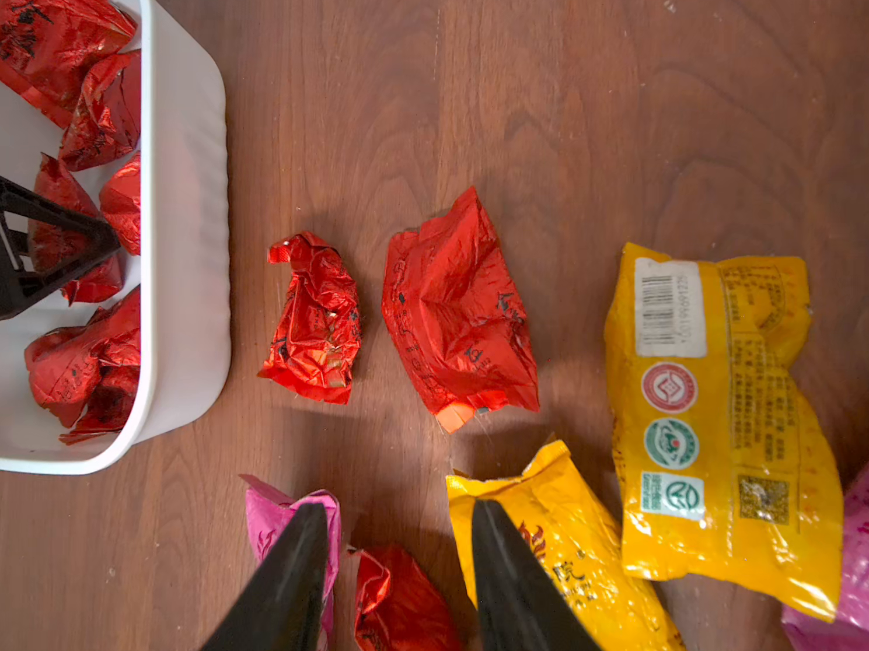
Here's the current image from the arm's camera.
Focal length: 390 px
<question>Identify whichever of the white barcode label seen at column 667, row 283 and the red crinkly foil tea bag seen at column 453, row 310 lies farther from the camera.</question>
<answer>The red crinkly foil tea bag.</answer>
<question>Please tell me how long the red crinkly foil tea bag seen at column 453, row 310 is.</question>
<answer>84 millimeters.</answer>
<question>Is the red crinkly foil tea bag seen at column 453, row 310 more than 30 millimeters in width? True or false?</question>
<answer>True.</answer>
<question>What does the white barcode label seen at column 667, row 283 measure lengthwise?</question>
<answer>34 millimeters.</answer>
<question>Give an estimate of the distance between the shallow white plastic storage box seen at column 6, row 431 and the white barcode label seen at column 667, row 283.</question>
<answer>335 millimeters.</answer>
